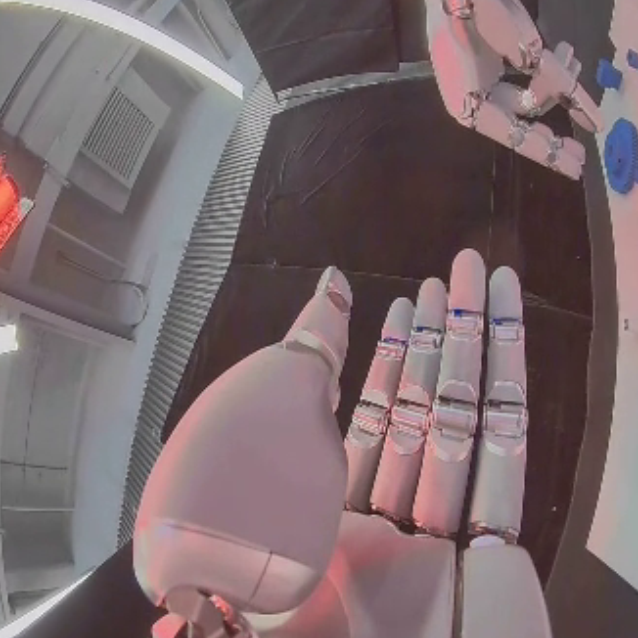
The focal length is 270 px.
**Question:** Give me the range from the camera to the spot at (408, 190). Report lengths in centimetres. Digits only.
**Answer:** 80.4

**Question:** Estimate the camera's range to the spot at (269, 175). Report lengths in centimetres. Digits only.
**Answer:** 118.0

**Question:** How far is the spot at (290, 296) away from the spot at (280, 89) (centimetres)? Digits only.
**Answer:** 102.2

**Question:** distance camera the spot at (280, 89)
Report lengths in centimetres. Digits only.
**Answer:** 126.3

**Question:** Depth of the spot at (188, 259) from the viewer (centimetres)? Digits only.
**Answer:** 140.6

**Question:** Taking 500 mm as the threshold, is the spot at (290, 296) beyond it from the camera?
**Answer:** Yes

